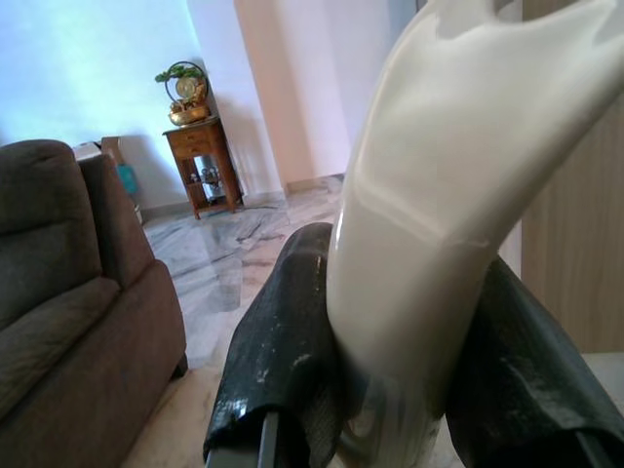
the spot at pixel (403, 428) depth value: 7cm.
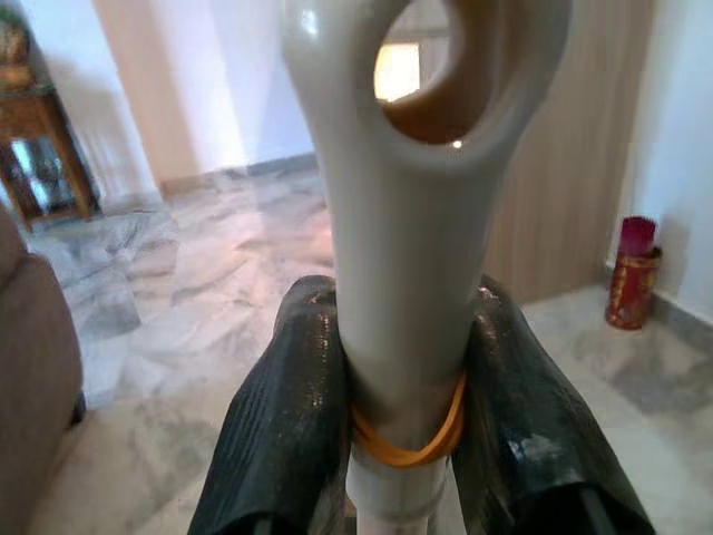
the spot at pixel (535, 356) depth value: 6cm.
